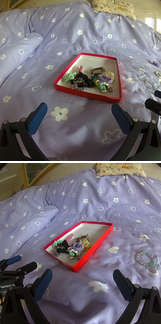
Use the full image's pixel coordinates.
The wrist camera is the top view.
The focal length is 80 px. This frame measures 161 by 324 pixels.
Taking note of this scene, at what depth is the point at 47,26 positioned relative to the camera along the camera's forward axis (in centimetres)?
50.2

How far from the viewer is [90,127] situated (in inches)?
5.30

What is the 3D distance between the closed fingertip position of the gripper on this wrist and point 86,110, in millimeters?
68

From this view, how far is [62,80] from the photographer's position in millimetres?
279

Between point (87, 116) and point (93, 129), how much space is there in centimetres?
3.7

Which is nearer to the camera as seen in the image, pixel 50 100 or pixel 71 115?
pixel 71 115

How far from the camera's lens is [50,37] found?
21.76 inches

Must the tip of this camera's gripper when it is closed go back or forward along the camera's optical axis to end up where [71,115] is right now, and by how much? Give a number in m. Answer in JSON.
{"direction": "forward", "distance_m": 0.042}

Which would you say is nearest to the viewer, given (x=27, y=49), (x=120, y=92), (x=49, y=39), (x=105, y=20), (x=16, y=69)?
(x=120, y=92)

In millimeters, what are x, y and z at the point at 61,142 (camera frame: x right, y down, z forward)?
(-39, 124, 111)

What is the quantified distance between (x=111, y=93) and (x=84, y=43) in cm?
42.0

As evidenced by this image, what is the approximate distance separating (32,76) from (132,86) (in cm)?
42.4

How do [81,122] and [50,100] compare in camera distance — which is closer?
[81,122]

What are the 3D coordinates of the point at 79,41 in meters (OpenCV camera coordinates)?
(-0.005, -0.288, 0.518)

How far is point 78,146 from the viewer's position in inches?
4.25

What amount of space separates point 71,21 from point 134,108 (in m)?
0.654

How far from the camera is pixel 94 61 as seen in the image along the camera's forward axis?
1.320 ft

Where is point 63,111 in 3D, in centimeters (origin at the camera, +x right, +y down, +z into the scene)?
(-4.3, 7.7, 17.9)

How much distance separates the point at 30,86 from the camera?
0.822 ft

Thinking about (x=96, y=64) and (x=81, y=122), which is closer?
(x=81, y=122)

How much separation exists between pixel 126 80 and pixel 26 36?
30.19 inches

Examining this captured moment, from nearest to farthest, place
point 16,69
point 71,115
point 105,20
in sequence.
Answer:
point 71,115
point 16,69
point 105,20

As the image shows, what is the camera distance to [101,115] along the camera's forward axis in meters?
0.153

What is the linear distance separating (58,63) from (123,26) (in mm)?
627

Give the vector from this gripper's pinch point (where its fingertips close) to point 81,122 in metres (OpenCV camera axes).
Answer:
(0.005, 0.054, 0.019)

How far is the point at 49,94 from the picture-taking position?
22.6 cm

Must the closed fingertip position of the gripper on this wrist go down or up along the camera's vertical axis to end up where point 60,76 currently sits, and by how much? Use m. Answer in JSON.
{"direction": "up", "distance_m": 0.050}
